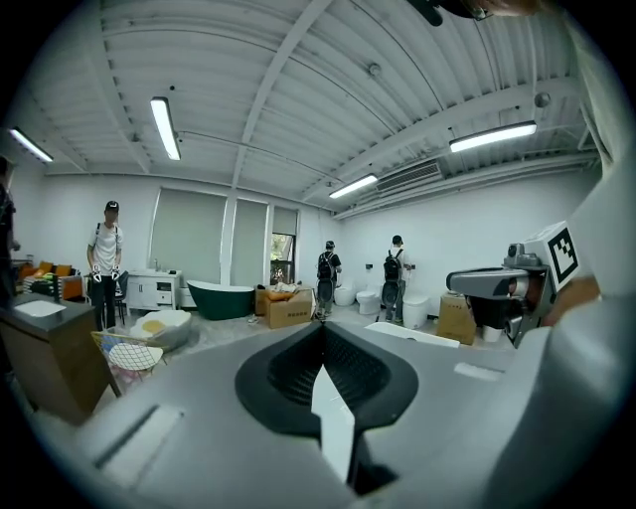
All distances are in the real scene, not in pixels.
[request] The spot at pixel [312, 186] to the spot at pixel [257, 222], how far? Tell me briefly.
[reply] Around 1.48 meters, point to point.
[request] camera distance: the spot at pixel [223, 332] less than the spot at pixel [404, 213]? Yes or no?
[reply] Yes
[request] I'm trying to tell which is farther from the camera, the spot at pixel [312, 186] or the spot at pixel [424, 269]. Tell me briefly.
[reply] The spot at pixel [312, 186] is more distant.
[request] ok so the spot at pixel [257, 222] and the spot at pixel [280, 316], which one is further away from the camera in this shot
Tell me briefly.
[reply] I think the spot at pixel [257, 222].
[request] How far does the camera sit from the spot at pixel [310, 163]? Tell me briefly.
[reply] It's 2.35 meters away.
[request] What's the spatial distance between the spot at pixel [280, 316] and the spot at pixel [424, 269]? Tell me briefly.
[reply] It's about 2.84 meters.
